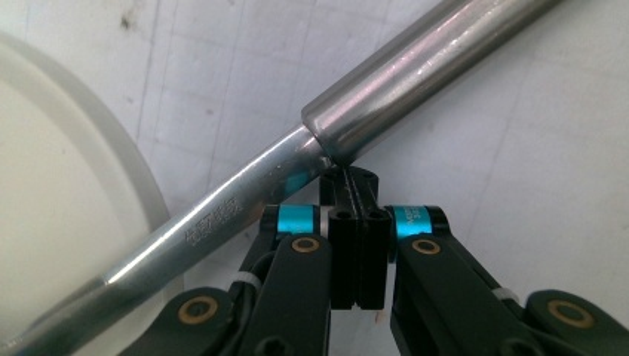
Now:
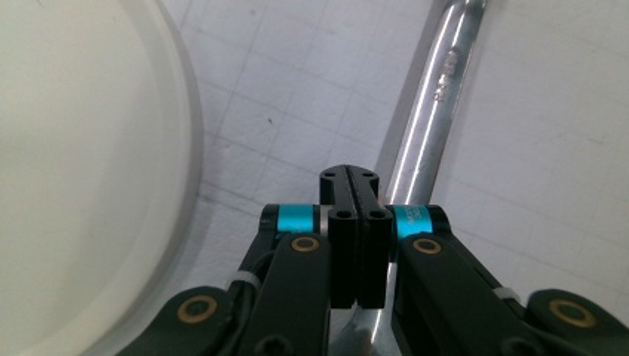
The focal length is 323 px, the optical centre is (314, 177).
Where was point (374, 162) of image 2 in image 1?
hidden
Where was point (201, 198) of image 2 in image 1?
hidden
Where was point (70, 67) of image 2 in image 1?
[37, 201]
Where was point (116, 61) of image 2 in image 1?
[78, 191]
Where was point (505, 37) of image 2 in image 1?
[539, 100]
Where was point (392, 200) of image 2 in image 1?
hidden
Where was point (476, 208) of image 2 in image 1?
hidden
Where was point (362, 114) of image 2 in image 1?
hidden
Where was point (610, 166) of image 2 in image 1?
out of view
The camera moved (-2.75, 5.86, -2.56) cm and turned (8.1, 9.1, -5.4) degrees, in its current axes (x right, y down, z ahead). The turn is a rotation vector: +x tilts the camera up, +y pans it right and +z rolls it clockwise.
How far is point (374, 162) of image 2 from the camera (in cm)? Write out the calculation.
Match in image 1: hidden, so can't triangulate
Depth by eye ≈ 14.1 cm
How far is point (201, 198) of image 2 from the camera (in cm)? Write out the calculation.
Match in image 1: hidden, so can't triangulate
Depth by eye ≈ 14.0 cm
